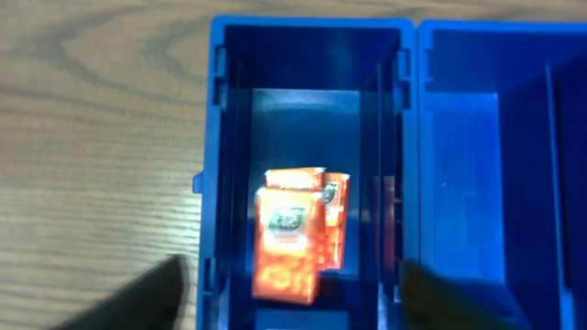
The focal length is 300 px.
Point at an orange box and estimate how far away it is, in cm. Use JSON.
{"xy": [290, 209], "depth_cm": 17.6}
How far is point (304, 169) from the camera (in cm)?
19.0
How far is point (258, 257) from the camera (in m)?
0.17
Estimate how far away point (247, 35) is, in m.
0.15
